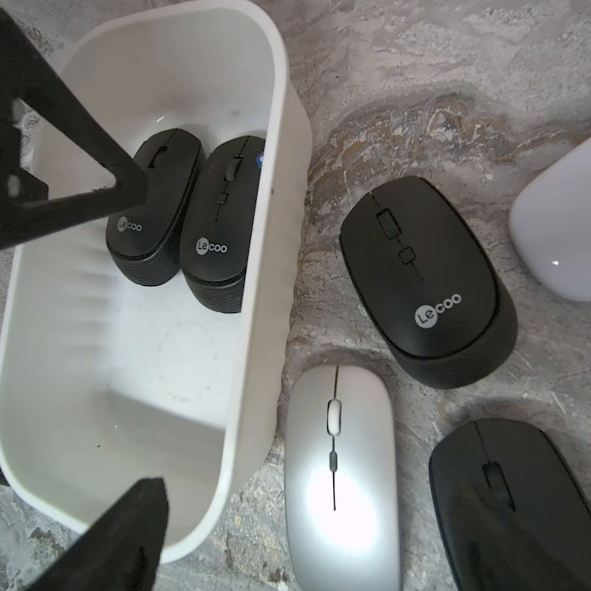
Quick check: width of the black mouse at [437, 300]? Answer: Maybe 2.2 in.
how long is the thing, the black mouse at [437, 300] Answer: Roughly 3.9 in at its longest.
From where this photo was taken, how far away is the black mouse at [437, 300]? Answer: Maybe 6.3 in.
